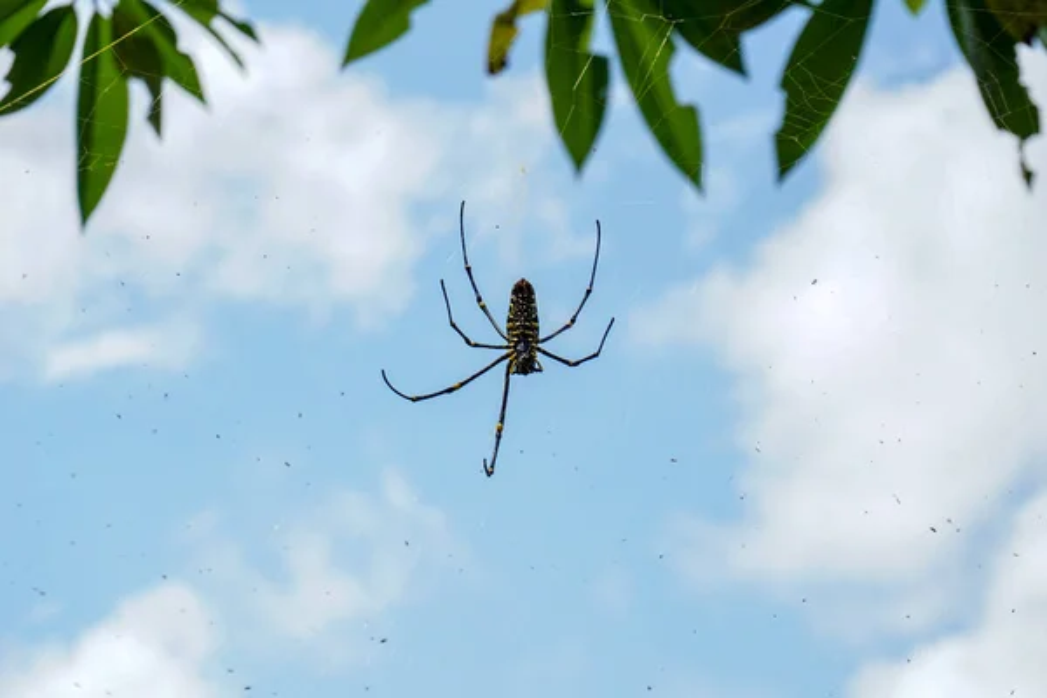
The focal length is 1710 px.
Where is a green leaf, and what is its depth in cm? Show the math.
Location: (100, 116)
Edge pixels: (86, 222), (105, 18)
Size in the image = √((105 - 86)² + (222 - 18)²) = 205 px
Actual size ≈ 11.0 cm
Distance = focal length × actual size / size in the image = 1710 × 11.0 / 205 = 91.8 cm
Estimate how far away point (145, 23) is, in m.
0.906
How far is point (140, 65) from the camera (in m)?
0.914
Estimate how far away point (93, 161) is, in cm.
90.1
